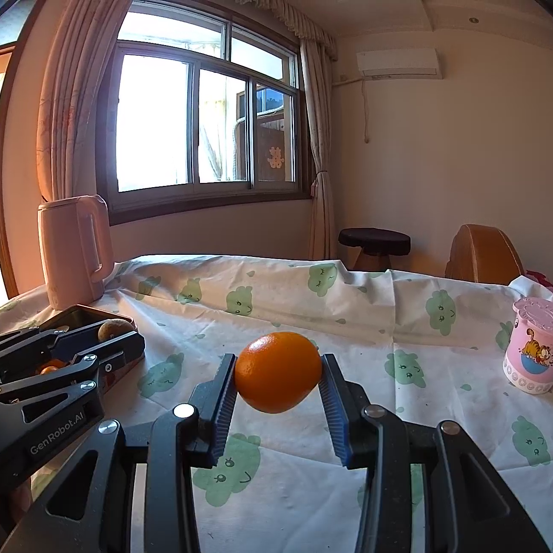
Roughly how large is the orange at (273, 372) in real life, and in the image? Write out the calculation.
Physical size ~ 3.7 cm
Opposite edges: (245, 401), (307, 339)
Size in pixels = sqrt((307 - 245)**2 + (401 - 339)**2) = 88 px
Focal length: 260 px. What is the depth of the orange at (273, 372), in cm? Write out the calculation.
Distance = focal length * physical size / size in pixels = 260 * 3.7 / 88 = 10.9 cm
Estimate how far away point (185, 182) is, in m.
1.408
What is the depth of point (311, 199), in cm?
226.2
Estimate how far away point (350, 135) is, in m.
2.117
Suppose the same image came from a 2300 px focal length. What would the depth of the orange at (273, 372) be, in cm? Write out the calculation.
Distance = focal length * physical size / size in pixels = 2300 * 3.7 / 88 = 96.7 cm
